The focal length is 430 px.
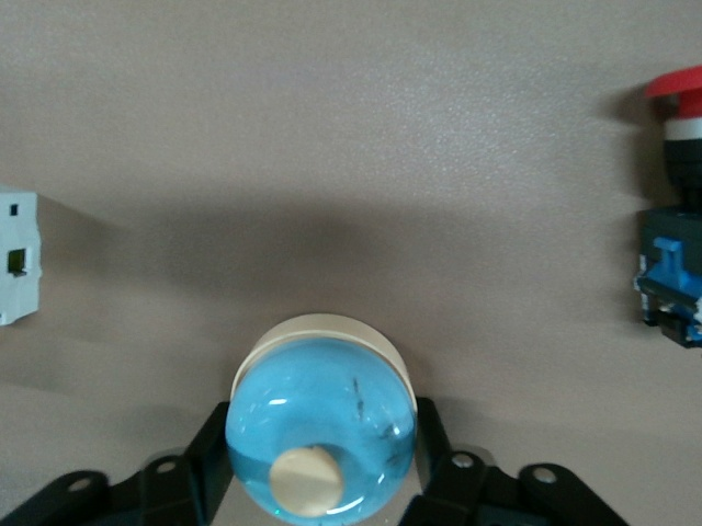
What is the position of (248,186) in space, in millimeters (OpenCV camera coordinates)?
(-34, -25, 136)

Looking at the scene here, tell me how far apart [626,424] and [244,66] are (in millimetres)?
174

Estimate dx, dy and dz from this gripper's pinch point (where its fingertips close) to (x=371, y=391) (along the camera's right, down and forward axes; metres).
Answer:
(0.016, -0.024, -0.046)

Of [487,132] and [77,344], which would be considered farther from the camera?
[77,344]

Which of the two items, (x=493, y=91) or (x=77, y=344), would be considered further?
(x=77, y=344)

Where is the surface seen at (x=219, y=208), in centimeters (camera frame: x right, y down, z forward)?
(-4.3, -1.8, 13.7)

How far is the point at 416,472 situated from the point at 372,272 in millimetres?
77

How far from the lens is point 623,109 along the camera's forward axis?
4.95 inches

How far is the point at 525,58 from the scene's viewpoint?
0.407 feet

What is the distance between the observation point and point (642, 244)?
13.0 cm

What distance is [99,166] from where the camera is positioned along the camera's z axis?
136mm

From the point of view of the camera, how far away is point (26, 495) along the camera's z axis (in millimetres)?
164

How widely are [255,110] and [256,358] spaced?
0.08 metres

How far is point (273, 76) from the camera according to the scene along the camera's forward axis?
12.9 centimetres

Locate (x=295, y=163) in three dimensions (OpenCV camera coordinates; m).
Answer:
(-0.018, -0.032, 0.133)

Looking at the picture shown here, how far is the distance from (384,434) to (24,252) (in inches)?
5.11

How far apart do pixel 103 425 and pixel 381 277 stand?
0.12 m

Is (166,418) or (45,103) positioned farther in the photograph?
(166,418)

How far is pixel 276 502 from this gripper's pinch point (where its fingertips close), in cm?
4.8

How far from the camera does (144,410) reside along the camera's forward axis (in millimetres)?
154

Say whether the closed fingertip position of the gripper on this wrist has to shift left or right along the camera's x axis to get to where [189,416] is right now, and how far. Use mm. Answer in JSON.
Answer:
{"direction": "left", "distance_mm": 49}

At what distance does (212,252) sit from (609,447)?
15.3 cm

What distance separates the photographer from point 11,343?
150mm

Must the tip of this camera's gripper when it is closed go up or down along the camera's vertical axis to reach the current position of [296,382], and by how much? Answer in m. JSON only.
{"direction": "up", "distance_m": 0.027}

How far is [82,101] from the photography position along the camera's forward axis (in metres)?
0.13
